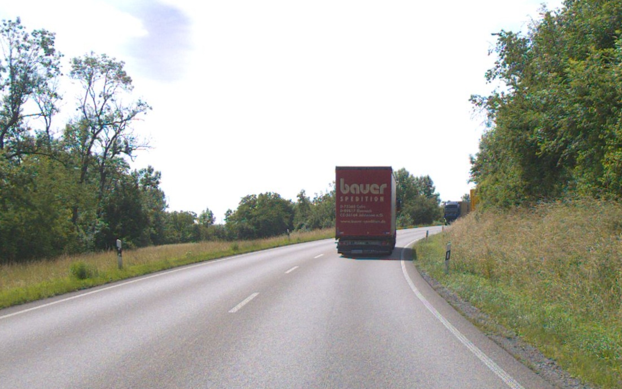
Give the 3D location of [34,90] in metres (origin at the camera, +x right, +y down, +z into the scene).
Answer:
(-23.72, -8.52, 79.08)

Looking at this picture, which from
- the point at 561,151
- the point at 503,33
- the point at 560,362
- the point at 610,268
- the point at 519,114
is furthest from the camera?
the point at 503,33

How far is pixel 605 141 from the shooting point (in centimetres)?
2533

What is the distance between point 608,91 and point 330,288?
9.00m

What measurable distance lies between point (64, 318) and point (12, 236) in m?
62.5

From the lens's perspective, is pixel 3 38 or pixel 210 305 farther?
pixel 3 38

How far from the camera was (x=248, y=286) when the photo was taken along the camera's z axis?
21.7 meters

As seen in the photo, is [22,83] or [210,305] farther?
[22,83]

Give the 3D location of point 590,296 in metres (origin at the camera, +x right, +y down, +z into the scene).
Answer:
(4.86, 1.69, 15.69)

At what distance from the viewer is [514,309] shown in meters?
15.4

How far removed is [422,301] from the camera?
18.1 m

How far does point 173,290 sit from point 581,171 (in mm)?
14662

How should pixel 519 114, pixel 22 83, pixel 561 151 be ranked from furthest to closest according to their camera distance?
pixel 22 83 → pixel 519 114 → pixel 561 151

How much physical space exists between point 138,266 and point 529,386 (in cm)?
2156

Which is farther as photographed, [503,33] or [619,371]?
[503,33]

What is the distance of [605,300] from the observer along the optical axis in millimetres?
15439

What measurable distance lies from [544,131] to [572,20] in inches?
150

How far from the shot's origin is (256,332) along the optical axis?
1288 centimetres

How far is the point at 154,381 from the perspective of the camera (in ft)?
29.0

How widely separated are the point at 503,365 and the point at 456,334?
2792 millimetres

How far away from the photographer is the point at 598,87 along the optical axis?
86.2ft

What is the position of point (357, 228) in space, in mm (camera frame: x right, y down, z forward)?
(2052, 1475, 40559)

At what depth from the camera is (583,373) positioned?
9413 millimetres
